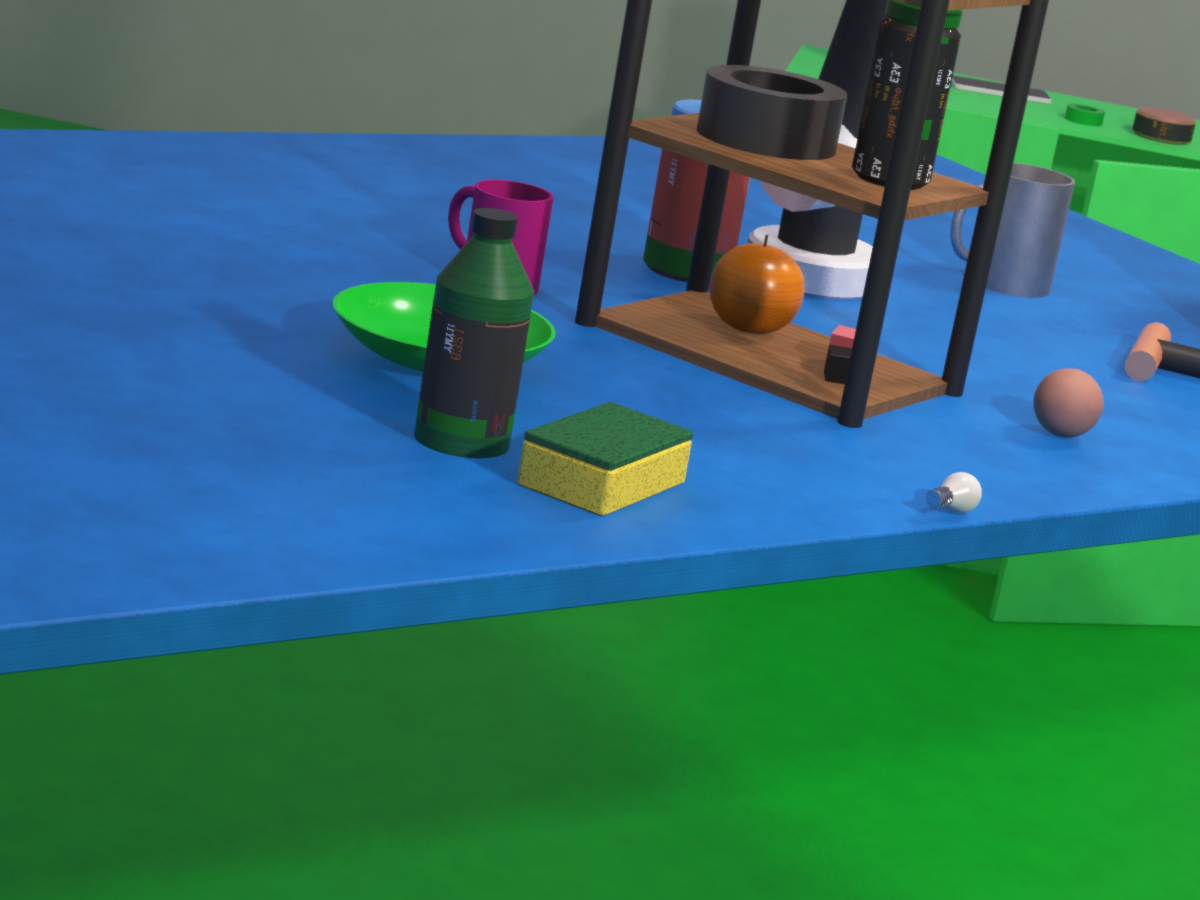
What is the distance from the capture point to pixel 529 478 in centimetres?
168.3

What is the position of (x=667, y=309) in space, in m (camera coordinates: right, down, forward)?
(0.056, -0.117, 2.113)

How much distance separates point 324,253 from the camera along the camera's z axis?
214.3 centimetres

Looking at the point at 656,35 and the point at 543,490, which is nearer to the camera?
the point at 543,490

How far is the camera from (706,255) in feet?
7.116

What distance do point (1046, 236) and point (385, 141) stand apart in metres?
0.673

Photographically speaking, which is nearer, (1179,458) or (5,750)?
(1179,458)

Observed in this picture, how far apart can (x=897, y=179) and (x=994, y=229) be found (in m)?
0.168

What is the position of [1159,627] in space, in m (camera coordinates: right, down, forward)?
(0.812, 0.258, 3.686)

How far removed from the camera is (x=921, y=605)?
3.617 metres

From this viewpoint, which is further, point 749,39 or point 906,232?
point 906,232

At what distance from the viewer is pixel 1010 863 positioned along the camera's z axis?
2907 mm

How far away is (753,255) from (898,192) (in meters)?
0.216

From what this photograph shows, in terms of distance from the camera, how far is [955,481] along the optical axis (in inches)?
69.51

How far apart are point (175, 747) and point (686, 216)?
0.994 meters

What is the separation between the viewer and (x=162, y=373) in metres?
1.788

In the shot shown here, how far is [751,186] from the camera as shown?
2.639 meters
